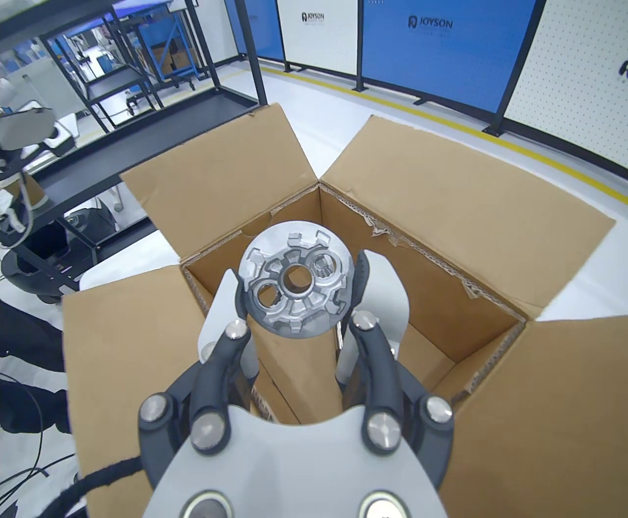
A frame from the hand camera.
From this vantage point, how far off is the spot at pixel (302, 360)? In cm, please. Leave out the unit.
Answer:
35.4
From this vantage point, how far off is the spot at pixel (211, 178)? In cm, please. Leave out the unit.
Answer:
30.0
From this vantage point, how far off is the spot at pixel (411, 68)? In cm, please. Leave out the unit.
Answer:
178.4
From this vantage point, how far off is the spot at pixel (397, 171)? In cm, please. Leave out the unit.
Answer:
27.6
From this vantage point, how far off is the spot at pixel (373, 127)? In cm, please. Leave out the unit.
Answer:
31.3
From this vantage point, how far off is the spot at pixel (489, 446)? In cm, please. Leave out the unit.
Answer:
12.4
